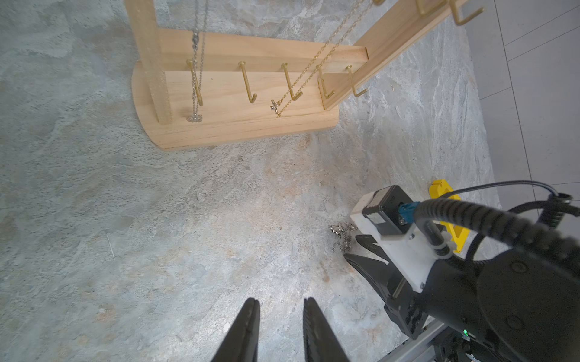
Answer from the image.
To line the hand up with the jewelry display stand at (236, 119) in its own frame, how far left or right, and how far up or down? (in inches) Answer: 2in left, 2in up.
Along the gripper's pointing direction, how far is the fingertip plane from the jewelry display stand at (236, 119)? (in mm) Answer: 178mm.
